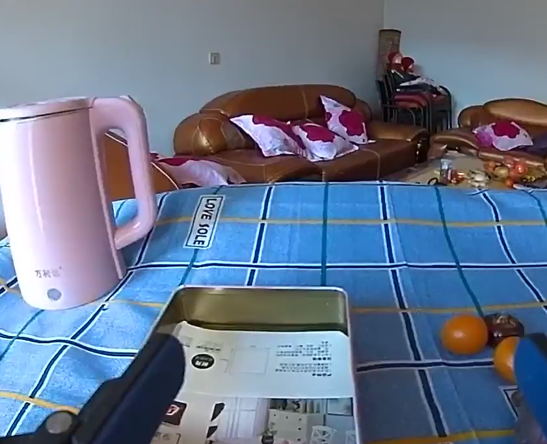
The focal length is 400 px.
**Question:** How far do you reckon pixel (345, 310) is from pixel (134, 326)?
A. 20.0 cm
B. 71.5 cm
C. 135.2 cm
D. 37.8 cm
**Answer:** A

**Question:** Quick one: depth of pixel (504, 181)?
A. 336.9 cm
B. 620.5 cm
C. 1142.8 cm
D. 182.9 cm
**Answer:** D

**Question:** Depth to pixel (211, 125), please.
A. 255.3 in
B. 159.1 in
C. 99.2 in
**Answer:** C

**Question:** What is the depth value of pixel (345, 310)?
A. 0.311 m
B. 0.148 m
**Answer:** A

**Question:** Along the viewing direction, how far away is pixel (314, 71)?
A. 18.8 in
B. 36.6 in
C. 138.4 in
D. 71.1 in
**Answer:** C

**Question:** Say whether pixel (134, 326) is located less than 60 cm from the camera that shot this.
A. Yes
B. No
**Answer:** A

